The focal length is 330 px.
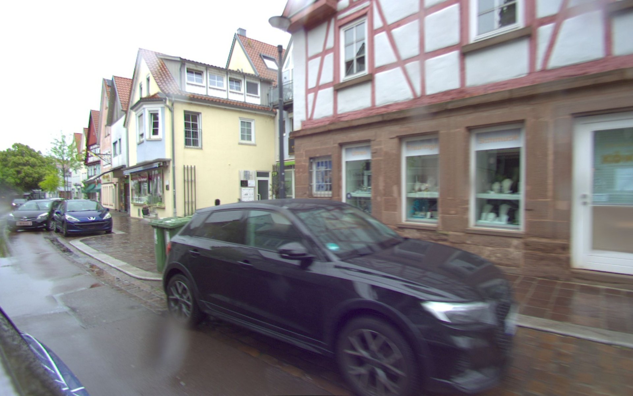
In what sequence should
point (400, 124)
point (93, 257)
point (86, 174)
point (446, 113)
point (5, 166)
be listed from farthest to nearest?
1. point (5, 166)
2. point (86, 174)
3. point (93, 257)
4. point (400, 124)
5. point (446, 113)

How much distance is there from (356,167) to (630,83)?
5.00 meters

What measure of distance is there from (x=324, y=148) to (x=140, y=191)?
20500 mm

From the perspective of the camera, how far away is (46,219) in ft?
52.4

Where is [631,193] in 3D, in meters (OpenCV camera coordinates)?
(4.53, -0.05, 4.65)

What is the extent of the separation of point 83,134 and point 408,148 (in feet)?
193

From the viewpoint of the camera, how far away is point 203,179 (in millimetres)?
17779

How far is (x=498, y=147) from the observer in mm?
5614

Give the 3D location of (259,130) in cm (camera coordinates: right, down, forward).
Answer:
(-314, -388, 1993)

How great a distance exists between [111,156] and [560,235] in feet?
107

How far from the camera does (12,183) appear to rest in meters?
67.3

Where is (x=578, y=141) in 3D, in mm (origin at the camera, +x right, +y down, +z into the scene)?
(3881, -781, 4777)

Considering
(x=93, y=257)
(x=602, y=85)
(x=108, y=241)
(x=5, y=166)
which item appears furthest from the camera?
(x=5, y=166)

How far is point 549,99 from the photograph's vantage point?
4.90 m

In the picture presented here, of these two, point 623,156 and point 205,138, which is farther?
point 205,138

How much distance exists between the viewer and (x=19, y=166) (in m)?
72.8

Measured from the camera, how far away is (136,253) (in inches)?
354

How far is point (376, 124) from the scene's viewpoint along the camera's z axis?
7051mm

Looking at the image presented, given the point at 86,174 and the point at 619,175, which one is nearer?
the point at 619,175

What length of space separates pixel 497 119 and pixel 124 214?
97.8ft

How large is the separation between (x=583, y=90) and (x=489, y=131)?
52.6 inches

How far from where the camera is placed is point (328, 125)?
7901 mm

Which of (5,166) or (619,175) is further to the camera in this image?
(5,166)
